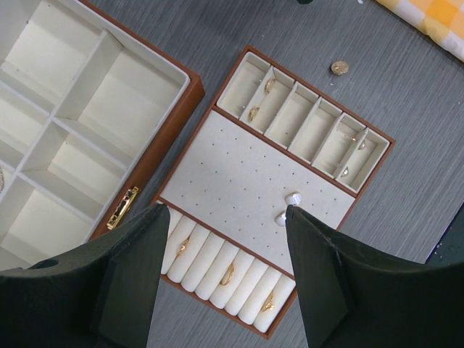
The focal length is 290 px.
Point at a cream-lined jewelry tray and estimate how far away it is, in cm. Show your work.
Position in the image: (254, 174)
Opposite edges: (192, 294), (321, 93)
Size in pixels = √((321 - 192)² + (294 - 93)²) = 239 px
True size ≈ 20.9 cm
Depth = focal length × true size / size in pixels = 290 × 20.9 / 239 = 25.4 cm
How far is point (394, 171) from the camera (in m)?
0.272
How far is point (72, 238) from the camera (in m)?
0.263
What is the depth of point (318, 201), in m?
0.248
